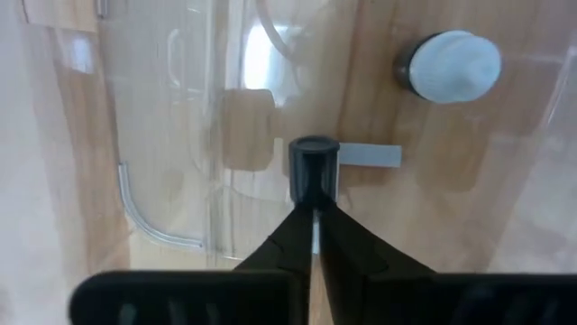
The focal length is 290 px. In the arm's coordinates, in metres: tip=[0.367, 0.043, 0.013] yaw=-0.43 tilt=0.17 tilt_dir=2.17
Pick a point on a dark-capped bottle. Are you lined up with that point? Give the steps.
Dark-capped bottle: pixel (313, 166)
Where the gripper would land: (321, 195)
Error right in the picture: about -0.002 m
Error up in the picture: about 0.020 m
Picture right, in the arm's axes = (cos(yaw), sin(yaw)) = (cos(-0.43), sin(-0.43)) = (0.909, -0.417)
Picture up, in the arm's axes = (-sin(yaw), cos(yaw)) = (0.417, 0.909)
Move = error right * picture right + error up * picture up = -0.002 * (0.909, -0.417) + 0.020 * (0.417, 0.909) = (0.007, 0.019) m
Goal = tip + move = (0.367, 0.043) + (0.007, 0.019) = (0.374, 0.062) m
Length of the move = sqrt(0.007^2 + 0.019^2) = 0.02025 m
Lined up (within 0.02 m)? 0.02025 >= 0.02, so no
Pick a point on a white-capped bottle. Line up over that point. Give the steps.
White-capped bottle: pixel (449, 66)
Where the gripper would land: (321, 195)
Error right in the picture: about 0.037 m
Error up in the picture: about 0.052 m
Picture right, in the arm's axes = (cos(yaw), sin(yaw)) = (cos(-0.43), sin(-0.43)) = (0.909, -0.417)
Picture up, in the arm's axes = (-sin(yaw), cos(yaw)) = (0.417, 0.909)
Move = error right * picture right + error up * picture up = 0.037 * (0.909, -0.417) + 0.052 * (0.417, 0.909) = (0.055, 0.032) m
Goal = tip + move = (0.367, 0.043) + (0.055, 0.032) = (0.422, 0.075) m
Length of the move = sqrt(0.055^2 + 0.032^2) = 0.064 m
Lined up before the move (within 0.02 m)? 0.064 >= 0.02, so no
